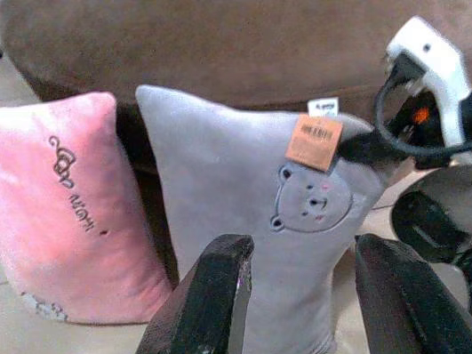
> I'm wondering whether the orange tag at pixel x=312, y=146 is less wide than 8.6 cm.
yes
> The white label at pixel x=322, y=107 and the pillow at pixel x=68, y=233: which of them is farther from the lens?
That would be the pillow.
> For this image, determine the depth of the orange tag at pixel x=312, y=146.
It's 338 mm away.
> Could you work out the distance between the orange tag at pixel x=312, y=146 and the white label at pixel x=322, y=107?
Around 42 mm, point to point.
